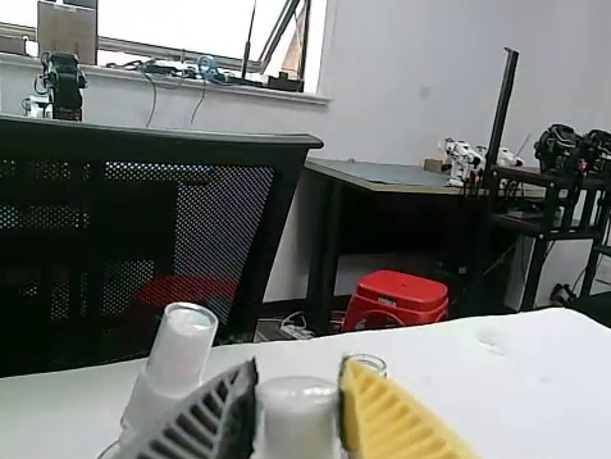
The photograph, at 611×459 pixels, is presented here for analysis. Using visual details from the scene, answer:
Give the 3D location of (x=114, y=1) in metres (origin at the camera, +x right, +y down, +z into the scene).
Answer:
(-0.702, -0.835, 2.183)

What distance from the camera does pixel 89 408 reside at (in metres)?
0.411

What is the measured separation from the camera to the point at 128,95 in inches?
84.67

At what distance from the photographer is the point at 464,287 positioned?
2543 millimetres

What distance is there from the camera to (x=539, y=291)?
2979mm

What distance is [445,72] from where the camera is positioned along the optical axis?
9.083 feet

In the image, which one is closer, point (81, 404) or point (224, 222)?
point (81, 404)

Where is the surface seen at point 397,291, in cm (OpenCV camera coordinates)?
(30.1, 20.2, 186.3)

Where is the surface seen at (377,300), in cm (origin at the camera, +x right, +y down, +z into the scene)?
(23.3, 23.0, 185.3)

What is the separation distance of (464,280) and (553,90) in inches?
47.18

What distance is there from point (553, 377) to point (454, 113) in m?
2.476

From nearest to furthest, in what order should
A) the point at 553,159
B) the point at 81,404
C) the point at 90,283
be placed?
the point at 81,404 < the point at 90,283 < the point at 553,159

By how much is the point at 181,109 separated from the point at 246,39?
433 millimetres

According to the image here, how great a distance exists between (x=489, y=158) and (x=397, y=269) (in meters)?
0.672

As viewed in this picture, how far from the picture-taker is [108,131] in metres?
0.475

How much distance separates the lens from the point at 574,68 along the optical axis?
10.025 feet

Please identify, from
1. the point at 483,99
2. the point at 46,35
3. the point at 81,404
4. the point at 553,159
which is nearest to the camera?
the point at 81,404

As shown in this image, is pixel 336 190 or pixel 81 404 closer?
pixel 81 404

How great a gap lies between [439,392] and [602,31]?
116.99 inches

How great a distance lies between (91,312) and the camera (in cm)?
58.2

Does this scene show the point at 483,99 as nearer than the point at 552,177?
No

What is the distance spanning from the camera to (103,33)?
2194 millimetres

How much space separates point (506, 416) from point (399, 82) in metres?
2.385
